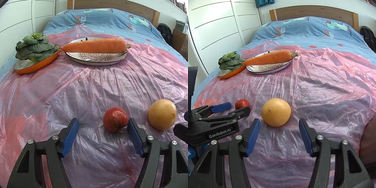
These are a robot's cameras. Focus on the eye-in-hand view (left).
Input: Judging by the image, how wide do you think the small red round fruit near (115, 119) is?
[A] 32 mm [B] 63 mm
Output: [A] 32 mm
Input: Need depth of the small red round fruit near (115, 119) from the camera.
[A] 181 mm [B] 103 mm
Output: [B] 103 mm
